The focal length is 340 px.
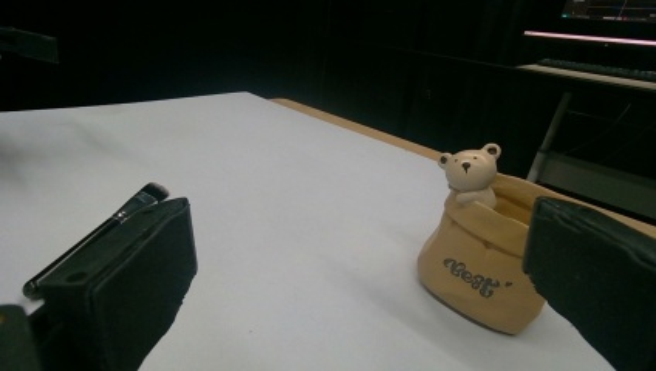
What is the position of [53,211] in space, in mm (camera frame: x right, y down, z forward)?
(-226, 21, 275)

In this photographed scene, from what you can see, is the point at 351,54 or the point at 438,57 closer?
the point at 438,57

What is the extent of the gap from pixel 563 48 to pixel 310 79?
3.528ft

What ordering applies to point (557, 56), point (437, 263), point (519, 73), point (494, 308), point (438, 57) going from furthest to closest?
1. point (557, 56)
2. point (438, 57)
3. point (519, 73)
4. point (437, 263)
5. point (494, 308)

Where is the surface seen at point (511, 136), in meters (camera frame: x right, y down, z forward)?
(1.007, -0.266, 1.835)

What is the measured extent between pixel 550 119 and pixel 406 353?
1899 mm

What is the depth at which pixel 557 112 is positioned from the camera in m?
1.408

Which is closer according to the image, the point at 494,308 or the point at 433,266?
the point at 494,308

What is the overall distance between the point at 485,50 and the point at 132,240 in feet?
5.895

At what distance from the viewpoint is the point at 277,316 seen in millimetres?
202

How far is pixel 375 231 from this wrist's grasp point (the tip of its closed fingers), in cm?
19.0

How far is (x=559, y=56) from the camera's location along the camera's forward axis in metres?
1.389

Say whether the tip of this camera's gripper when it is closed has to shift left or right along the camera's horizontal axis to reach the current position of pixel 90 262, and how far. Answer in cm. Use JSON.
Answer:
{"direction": "left", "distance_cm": 5.0}

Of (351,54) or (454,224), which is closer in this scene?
(454,224)

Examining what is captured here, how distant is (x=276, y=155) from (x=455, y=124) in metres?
1.768

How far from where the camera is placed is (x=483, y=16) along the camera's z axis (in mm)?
1511

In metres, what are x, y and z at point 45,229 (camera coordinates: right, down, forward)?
(-0.213, 0.034, 0.253)

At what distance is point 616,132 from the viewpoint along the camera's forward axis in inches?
57.09

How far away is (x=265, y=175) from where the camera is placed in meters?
0.374

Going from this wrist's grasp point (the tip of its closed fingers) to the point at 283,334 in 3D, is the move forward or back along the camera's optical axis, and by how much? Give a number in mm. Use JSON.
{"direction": "forward", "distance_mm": 78}

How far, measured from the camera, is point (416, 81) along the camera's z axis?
1576 millimetres

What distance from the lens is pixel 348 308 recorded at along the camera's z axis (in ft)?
0.700

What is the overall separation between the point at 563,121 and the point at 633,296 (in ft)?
5.931

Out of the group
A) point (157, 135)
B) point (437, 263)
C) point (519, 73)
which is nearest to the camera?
point (437, 263)

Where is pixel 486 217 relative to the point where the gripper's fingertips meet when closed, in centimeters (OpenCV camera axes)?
(8.0, 1.1, 7.4)

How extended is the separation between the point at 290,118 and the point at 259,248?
1.178 ft

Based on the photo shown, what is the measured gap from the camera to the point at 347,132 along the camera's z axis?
0.545 meters
